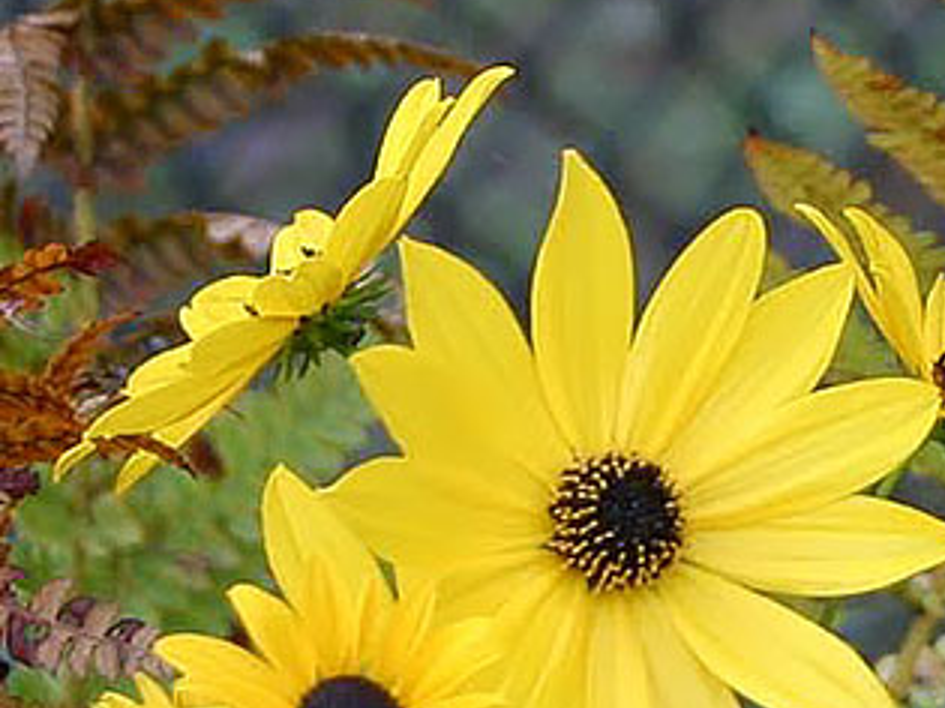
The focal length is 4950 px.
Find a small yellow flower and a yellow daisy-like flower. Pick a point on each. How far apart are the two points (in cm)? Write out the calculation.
Small yellow flower: at (289, 292), depth ~ 53.9 cm
Yellow daisy-like flower: at (646, 502), depth ~ 54.4 cm
Offset across the image ~ 4.5 cm
Depth offset = 54.4 - 53.9 = 0.5 cm
Total distance = sqrt(offset across the image**2 + depth offset**2) = sqrt(4.5**2 + 0.5**2) = 4.5 cm
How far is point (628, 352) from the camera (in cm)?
54.9
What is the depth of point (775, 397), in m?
0.55
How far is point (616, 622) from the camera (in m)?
0.54
